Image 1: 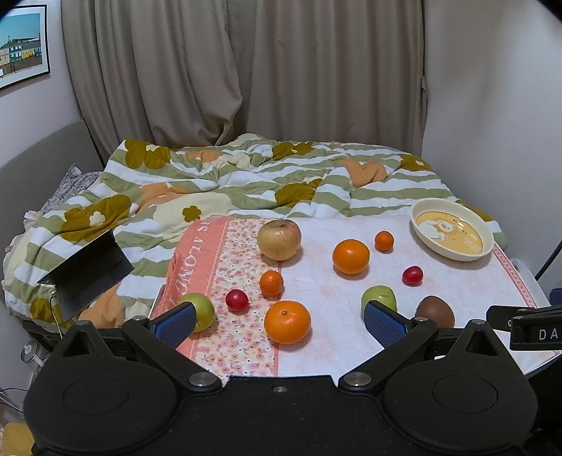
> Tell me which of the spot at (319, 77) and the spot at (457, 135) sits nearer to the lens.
Closer: the spot at (457, 135)
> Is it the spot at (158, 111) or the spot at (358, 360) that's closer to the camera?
Closer: the spot at (358, 360)
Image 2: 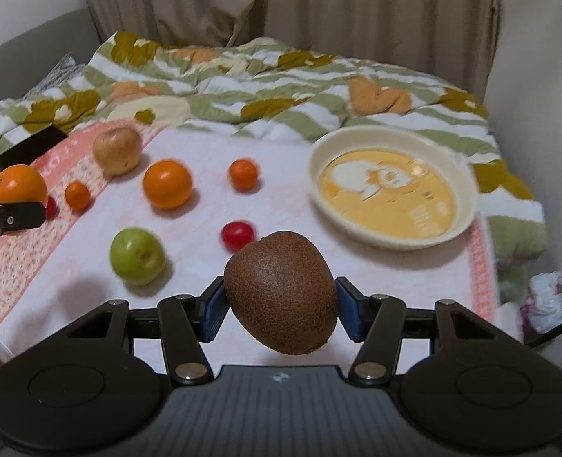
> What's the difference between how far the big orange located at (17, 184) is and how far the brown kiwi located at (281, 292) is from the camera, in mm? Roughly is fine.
Looks like 28 millimeters.
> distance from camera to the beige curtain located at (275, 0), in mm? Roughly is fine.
About 1143 millimeters.
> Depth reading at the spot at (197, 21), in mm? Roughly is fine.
Estimated at 1223 millimeters.
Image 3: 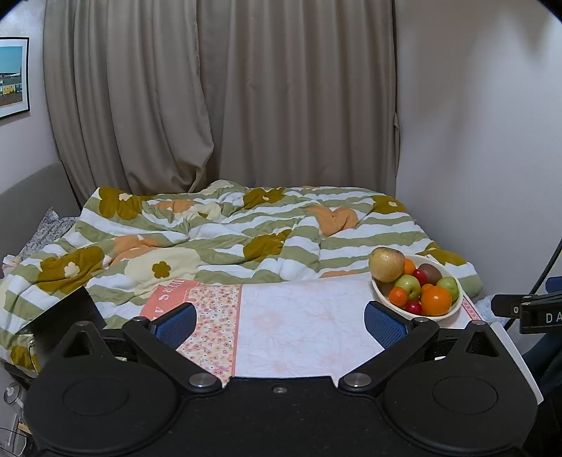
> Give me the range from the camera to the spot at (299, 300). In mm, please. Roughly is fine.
500 millimeters or so.
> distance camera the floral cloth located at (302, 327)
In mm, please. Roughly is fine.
The camera is 443 millimeters from the floral cloth located at (302, 327).
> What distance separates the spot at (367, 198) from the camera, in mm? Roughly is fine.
It's roughly 1324 millimeters from the lens.
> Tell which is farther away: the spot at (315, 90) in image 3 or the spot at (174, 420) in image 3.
The spot at (315, 90) in image 3 is more distant.
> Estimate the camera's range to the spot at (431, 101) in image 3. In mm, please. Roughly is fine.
Its depth is about 990 millimeters.
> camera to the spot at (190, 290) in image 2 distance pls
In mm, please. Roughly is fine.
The spot at (190, 290) in image 2 sits about 267 millimeters away.
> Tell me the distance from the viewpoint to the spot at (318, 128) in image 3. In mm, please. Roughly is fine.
Roughly 1457 millimeters from the viewpoint.
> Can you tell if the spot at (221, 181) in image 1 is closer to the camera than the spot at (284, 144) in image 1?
yes
